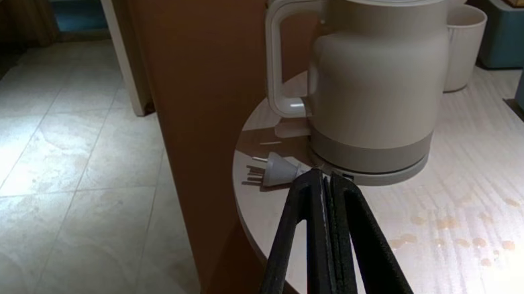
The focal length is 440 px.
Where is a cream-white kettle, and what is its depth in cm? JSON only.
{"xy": [369, 106], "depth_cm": 42.1}
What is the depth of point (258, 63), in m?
0.746
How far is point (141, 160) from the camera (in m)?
1.727
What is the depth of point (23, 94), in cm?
213.4
